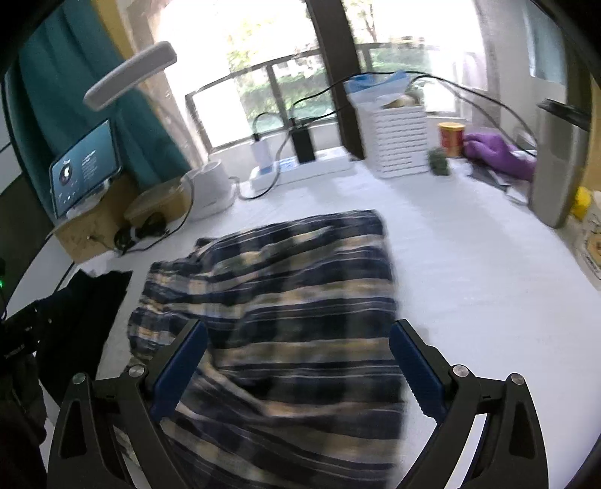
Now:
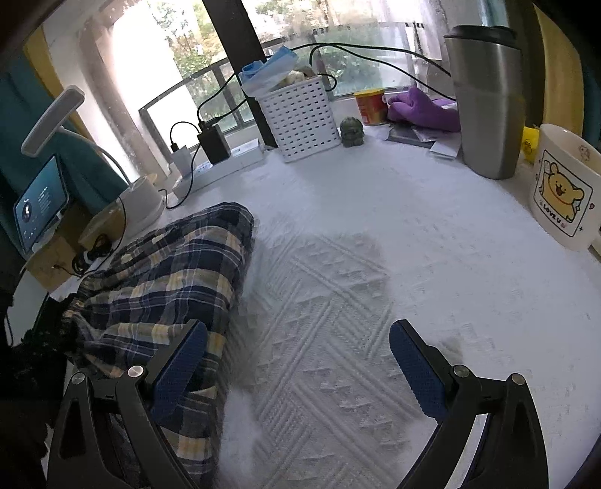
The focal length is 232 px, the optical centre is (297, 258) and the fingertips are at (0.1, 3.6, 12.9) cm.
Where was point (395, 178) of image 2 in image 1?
[484, 214]
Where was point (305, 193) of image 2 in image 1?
[413, 213]
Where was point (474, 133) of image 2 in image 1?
[545, 188]
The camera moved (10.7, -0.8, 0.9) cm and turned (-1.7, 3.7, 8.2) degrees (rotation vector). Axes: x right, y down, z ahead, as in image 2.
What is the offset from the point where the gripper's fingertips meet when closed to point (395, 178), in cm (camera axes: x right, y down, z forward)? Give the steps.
Match in image 1: (484, 214)
Lens distortion: too large to triangulate
Depth by eye ≈ 22.4 cm
Right of the camera ≈ 10.5 cm
Down from the camera ≈ -8.6 cm
Offset = (right, down, depth) - fingertips = (10.5, -8.6, 22.4) - (0.1, 3.6, 12.9) = (10.4, -12.2, 9.5) cm
If I closed now, would that point be between the fingertips? no
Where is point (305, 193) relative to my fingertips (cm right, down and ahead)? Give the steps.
Match in image 1: (413, 213)
Lens distortion: too large to triangulate
Depth by eye ≈ 25.8 cm
Right of the camera = (x - centre x) · depth / focal length = (305 - 297) · 25.8 / 232 = 0.9 cm
Down from the camera = (y - centre y) · depth / focal length = (193 - 258) · 25.8 / 232 = -7.2 cm
Offset = (right, down, depth) - fingertips = (0.9, -7.2, 25.8) - (0.1, 3.6, 12.9) = (0.8, -10.8, 12.9) cm
If I closed now, would that point be between the fingertips? no
